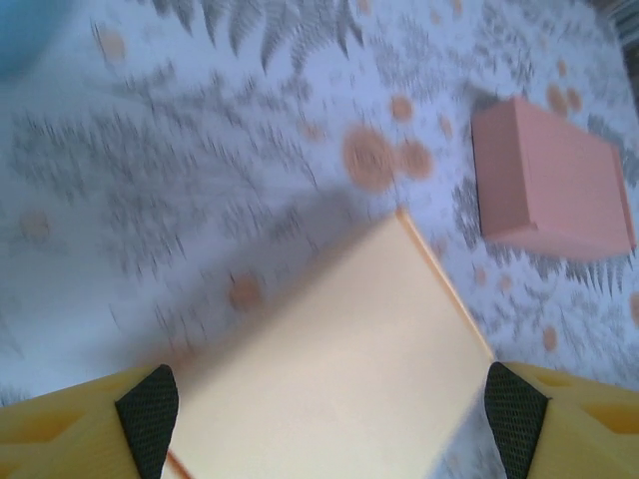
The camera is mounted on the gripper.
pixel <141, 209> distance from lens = 17 cm
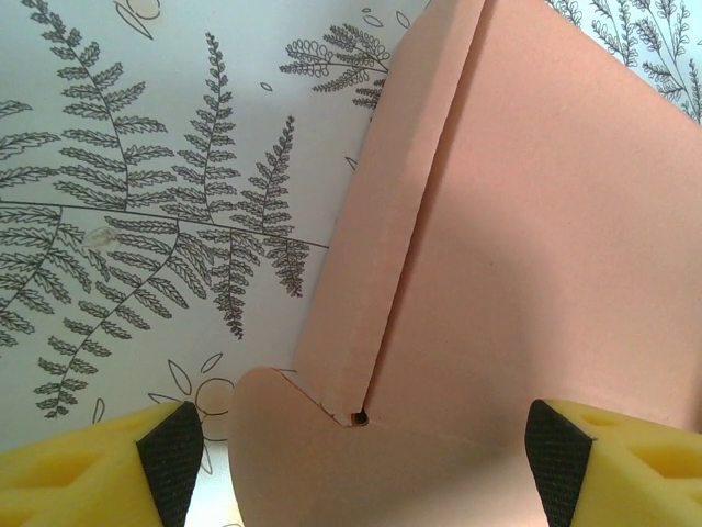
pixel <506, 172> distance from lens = 10 cm
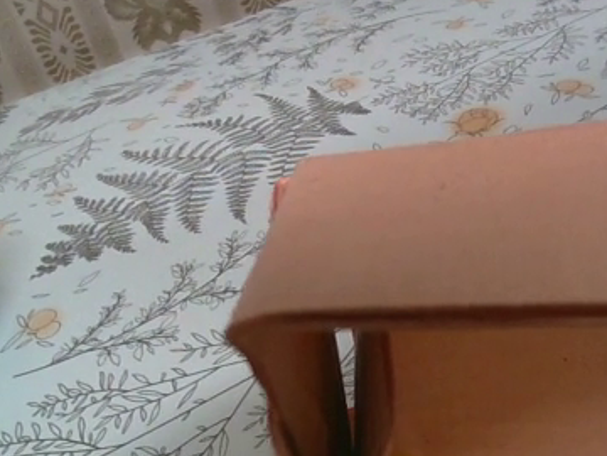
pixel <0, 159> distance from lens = 35 cm
